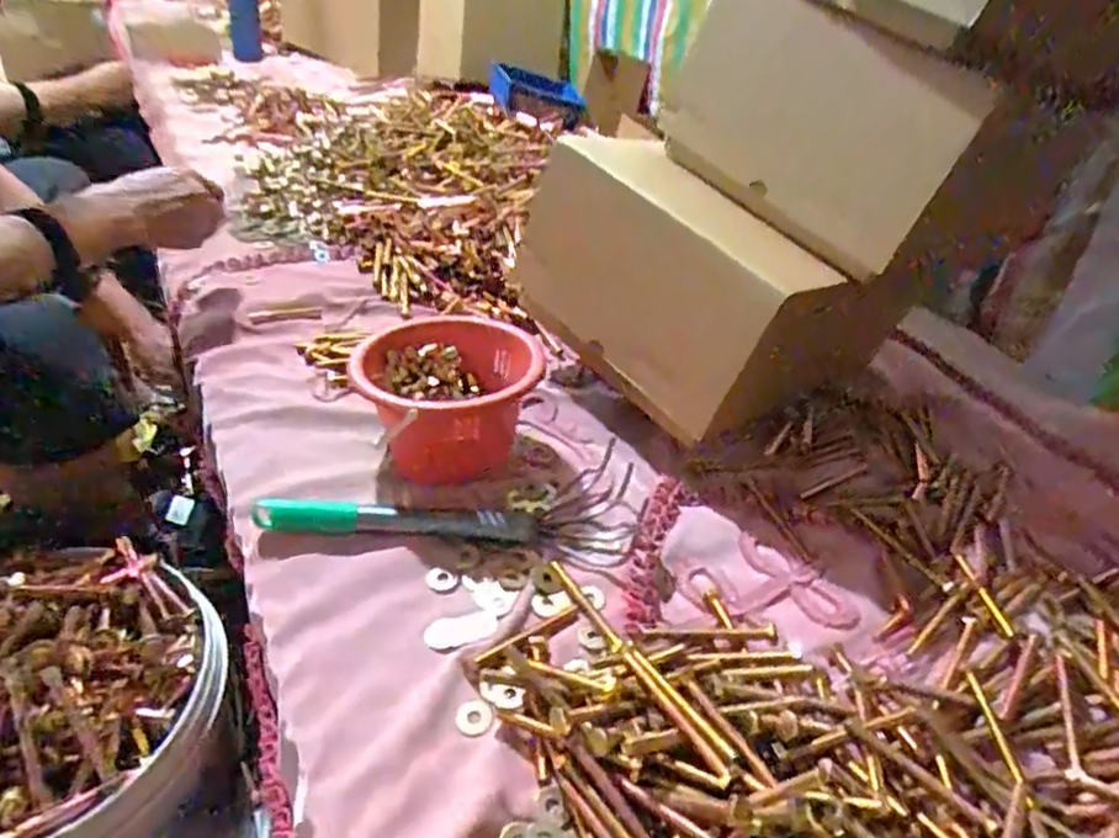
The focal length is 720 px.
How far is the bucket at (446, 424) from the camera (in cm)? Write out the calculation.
Edge pixels: (347, 373), (545, 373)
Actual size ≈ 19.5 cm
Size in the image = 545 - 347 = 198 px
Depth = focal length * actual size / size in the image = 720 * 19.5 / 198 = 70.9 cm
